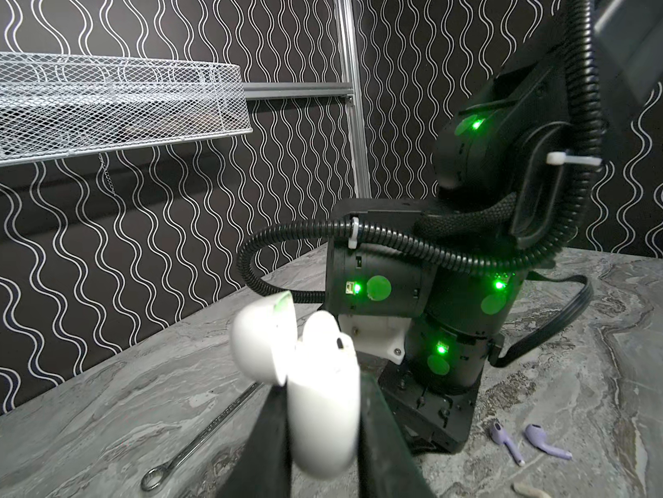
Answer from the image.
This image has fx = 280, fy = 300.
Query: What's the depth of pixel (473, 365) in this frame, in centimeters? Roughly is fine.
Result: Its depth is about 19 cm.
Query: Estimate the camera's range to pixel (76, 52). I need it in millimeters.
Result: Estimated at 422 mm.
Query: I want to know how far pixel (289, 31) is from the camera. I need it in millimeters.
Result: It's about 677 mm away.
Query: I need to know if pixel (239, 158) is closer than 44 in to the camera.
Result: Yes.
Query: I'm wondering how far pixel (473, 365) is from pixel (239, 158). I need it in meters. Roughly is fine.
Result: About 0.61 m apart.
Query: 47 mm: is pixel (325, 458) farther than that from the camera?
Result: Yes.
